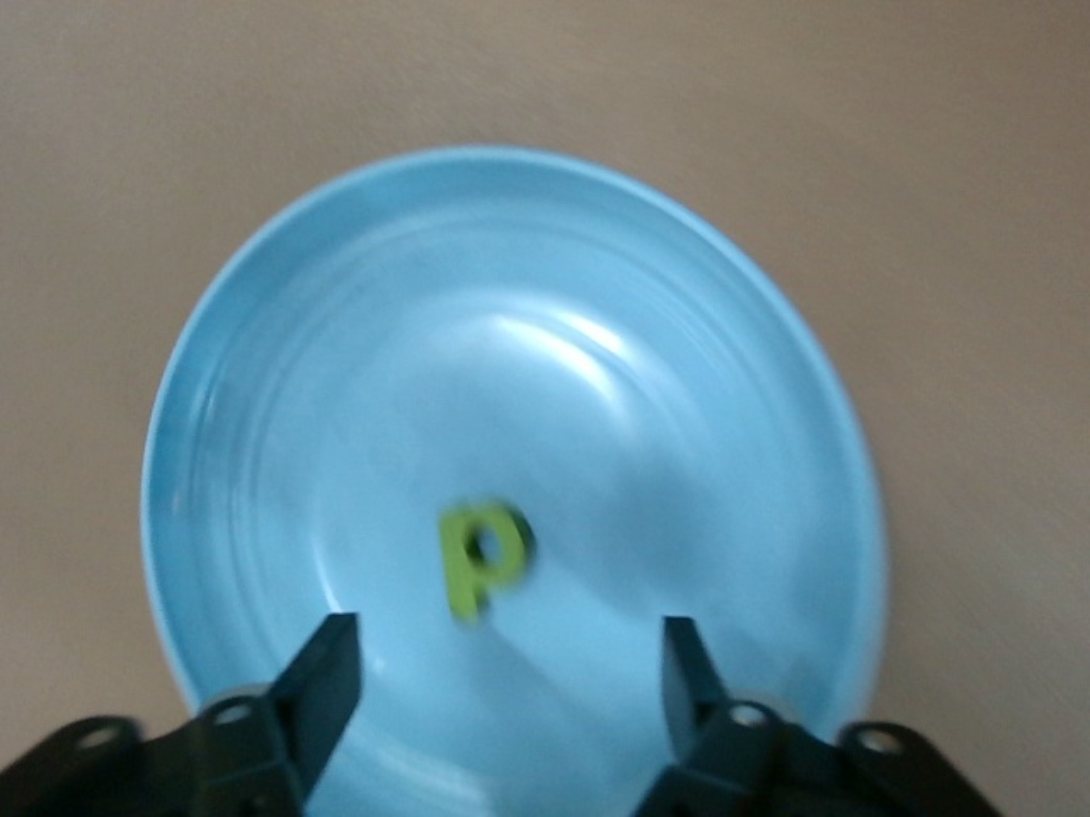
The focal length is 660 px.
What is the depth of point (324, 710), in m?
0.131
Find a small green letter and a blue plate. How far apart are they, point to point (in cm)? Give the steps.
Small green letter: at (474, 571), depth ≈ 18.7 cm
Blue plate: at (467, 324), depth ≈ 18.6 cm
Gap in the image plane ≈ 7.0 cm
Depth gap = 18.7 - 18.6 = 0.1 cm
Total distance = √(gap in the image plane² + depth gap²) = √(7.0² + 0.1²) = 7.0 cm
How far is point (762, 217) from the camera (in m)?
0.169
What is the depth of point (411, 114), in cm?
19.2
